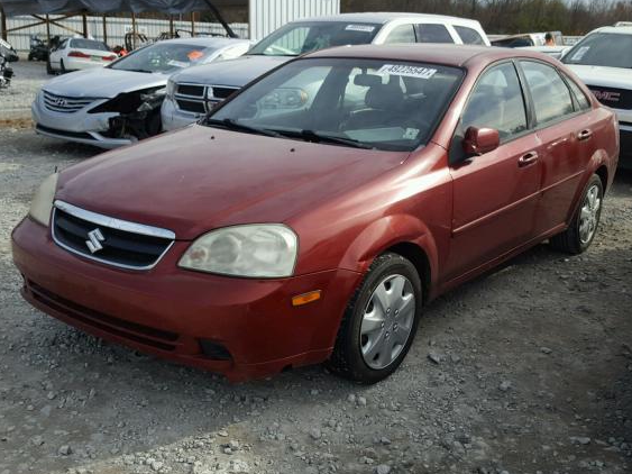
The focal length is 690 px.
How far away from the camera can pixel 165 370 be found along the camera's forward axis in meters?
3.37

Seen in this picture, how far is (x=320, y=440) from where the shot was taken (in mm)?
2900

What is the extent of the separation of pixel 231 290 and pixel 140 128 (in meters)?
5.93

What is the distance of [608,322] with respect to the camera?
4141 mm

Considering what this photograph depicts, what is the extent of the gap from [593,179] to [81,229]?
3689 mm

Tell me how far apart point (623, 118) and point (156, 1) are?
58.9ft

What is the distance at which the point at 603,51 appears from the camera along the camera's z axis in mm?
8978

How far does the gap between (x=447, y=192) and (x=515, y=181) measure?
753 mm

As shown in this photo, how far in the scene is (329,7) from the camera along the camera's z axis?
78.0 feet

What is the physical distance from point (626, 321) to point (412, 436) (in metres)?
1.92

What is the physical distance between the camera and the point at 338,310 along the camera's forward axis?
9.69 feet

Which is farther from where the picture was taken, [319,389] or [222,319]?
[319,389]

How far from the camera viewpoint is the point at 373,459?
2.79 m

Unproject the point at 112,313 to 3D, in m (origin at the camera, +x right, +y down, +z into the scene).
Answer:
(-0.84, 0.32, 2.88)

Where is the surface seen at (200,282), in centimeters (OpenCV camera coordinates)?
(-45, 18, 272)

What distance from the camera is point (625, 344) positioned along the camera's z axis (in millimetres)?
3874

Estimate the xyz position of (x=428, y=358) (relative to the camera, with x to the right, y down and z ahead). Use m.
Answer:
(0.59, 0.64, 3.63)

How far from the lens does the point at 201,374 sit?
11.0 feet

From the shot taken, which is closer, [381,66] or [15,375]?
[15,375]

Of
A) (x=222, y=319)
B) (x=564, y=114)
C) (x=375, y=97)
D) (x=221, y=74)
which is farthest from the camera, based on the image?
(x=221, y=74)

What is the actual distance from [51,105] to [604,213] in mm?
6259

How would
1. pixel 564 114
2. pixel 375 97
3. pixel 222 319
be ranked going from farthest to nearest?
pixel 564 114
pixel 375 97
pixel 222 319

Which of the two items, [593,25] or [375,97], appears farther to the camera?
[593,25]
